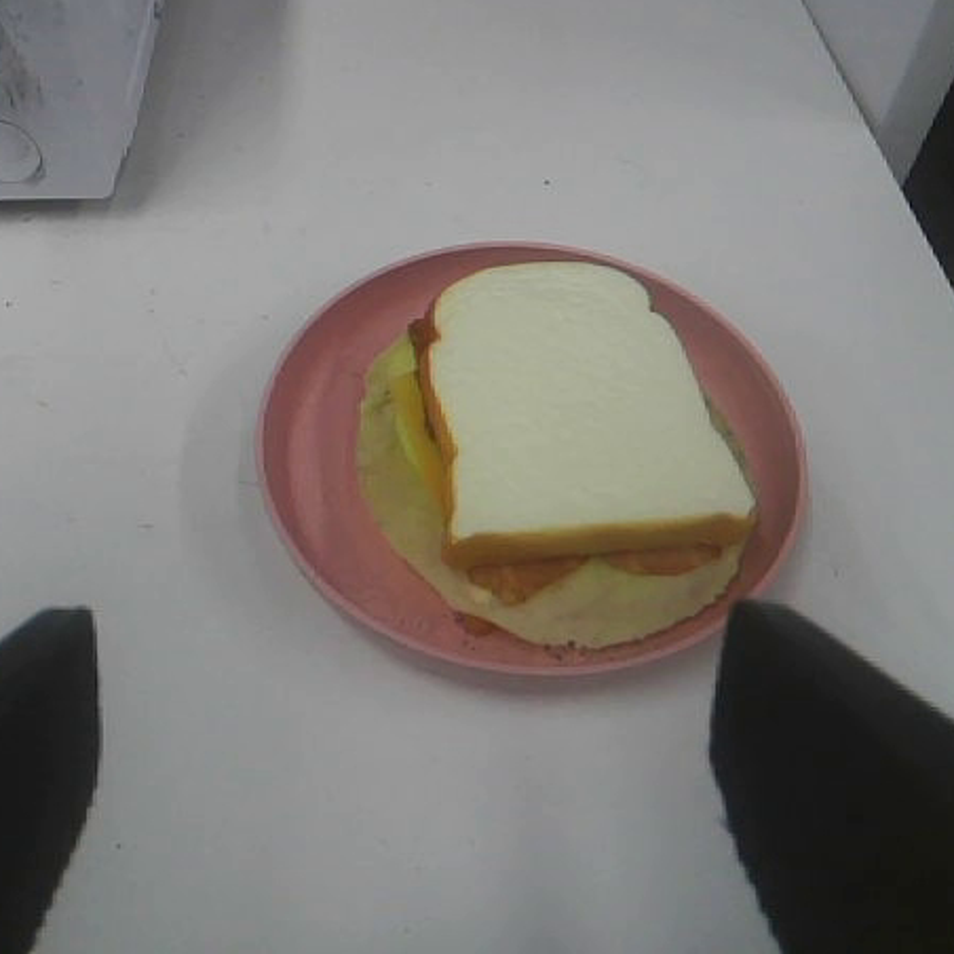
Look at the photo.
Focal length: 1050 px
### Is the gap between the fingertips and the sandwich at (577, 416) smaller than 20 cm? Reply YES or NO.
NO

